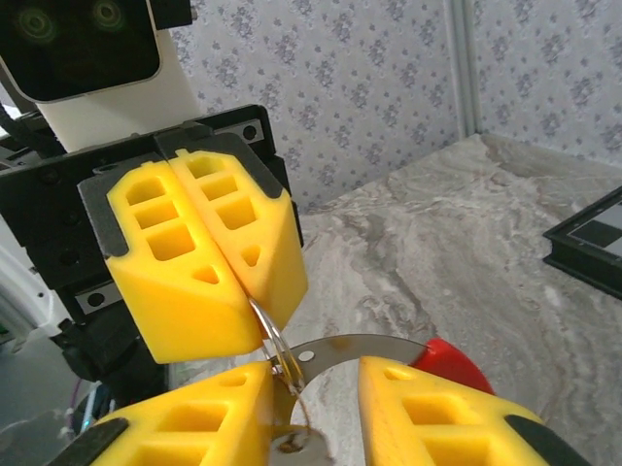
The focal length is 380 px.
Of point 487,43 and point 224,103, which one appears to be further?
point 487,43

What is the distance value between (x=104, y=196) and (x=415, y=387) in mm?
94

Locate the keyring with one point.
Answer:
[283, 355]

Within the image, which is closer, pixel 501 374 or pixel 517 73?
pixel 501 374

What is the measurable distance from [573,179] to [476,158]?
0.602 feet

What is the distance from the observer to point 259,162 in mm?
119

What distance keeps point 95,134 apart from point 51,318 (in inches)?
13.51

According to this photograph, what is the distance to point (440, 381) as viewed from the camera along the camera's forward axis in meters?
0.076

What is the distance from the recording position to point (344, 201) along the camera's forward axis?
0.762 metres

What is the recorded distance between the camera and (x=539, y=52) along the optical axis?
2.106 ft

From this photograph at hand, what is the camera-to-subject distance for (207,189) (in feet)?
0.363

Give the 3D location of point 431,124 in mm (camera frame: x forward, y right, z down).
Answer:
(852, 269, -245)

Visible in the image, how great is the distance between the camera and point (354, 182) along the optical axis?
2.777 ft

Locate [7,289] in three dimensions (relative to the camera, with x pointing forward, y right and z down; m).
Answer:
(0.389, -0.316, 0.059)

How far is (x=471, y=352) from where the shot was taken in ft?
1.312

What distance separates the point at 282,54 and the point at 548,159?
1.666ft

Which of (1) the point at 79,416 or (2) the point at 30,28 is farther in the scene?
(1) the point at 79,416

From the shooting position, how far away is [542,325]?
39.9cm
